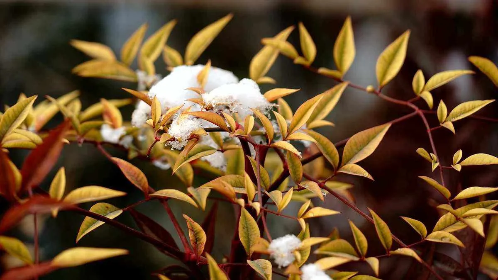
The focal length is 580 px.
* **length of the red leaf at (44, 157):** 40 mm.
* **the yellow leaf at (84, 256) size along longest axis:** 35 mm.
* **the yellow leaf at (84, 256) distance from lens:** 266 mm.
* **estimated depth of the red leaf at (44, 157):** 284 mm.
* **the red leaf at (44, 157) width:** 12 mm.
